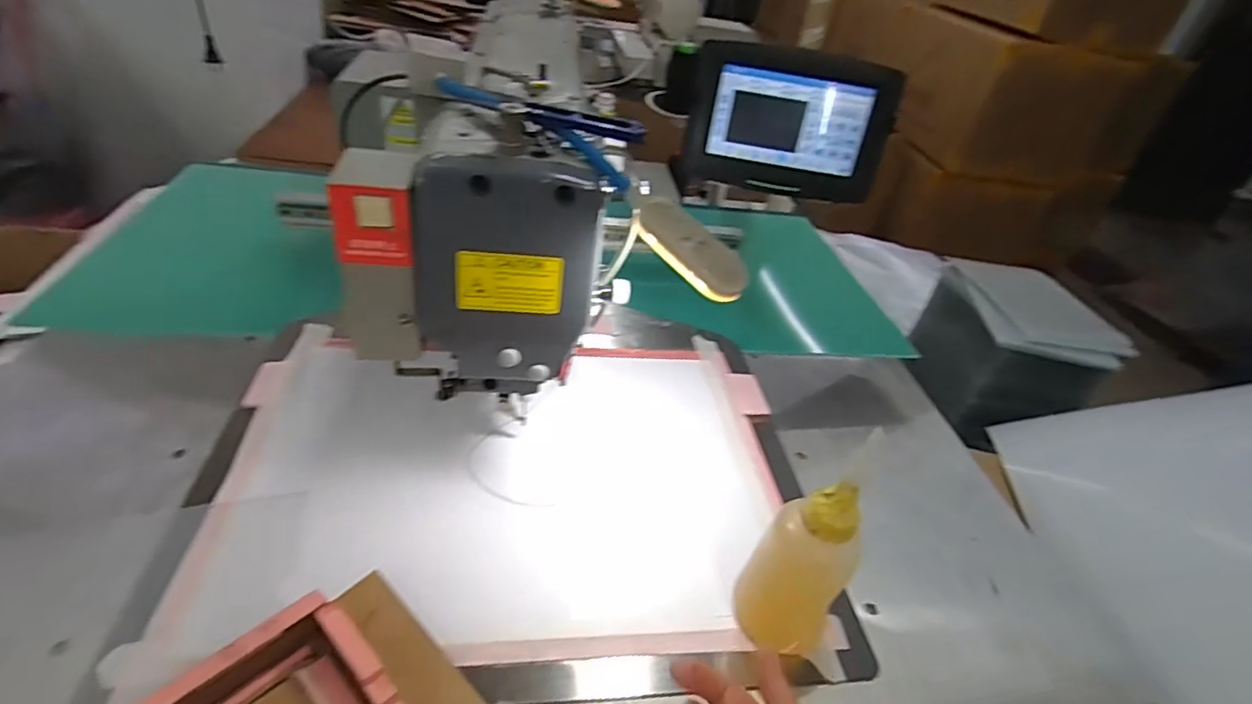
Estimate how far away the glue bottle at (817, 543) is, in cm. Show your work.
Edge pixels: (873, 429), (764, 650)
Physical size ≈ 15.3 cm
Size in the image = sqrt((873 - 764)^2 + (650 - 429)^2) = 246 px
Focal length ≈ 590 px
Depth = focal length * physical size / size in the image = 590 * 15.3 / 246 = 36.7 cm
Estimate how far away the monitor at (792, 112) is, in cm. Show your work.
Edge pixels: (692, 99), (892, 131)
Physical size ≈ 20.9 cm
Size in the image = sqrt((892 - 692)^2 + (131 - 99)^2) = 203 px
Depth = focal length * physical size / size in the image = 590 * 20.9 / 203 = 60.7 cm
